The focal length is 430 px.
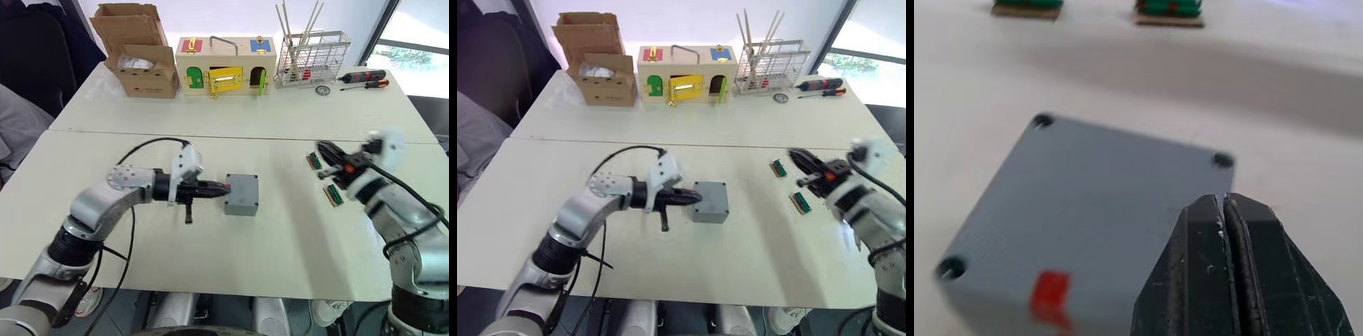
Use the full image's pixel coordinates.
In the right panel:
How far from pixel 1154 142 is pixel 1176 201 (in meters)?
0.03

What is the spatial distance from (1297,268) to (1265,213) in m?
0.01

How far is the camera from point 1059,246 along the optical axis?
0.13m

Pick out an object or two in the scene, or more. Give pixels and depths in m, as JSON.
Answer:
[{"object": "lid", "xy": [1117, 195], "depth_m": 0.138}]

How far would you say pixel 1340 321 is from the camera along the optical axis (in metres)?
0.06

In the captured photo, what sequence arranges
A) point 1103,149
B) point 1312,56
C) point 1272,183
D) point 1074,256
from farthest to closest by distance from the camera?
point 1312,56 > point 1272,183 > point 1103,149 > point 1074,256

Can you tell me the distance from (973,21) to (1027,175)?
0.20 m

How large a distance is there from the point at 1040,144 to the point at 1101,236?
0.143 ft

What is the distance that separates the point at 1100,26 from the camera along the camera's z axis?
0.987 feet

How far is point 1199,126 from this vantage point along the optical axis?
9.44 inches

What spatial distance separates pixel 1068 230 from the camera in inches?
5.08

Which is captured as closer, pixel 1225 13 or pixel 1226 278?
pixel 1226 278

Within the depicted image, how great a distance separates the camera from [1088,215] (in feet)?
0.44

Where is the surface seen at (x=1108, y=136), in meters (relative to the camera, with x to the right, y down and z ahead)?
(-0.010, -0.012, 0.156)

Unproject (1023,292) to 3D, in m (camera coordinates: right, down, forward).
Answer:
(-0.031, 0.033, 0.116)

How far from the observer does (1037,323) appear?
122 millimetres

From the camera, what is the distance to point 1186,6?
30.4cm

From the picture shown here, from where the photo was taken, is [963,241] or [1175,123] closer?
[963,241]
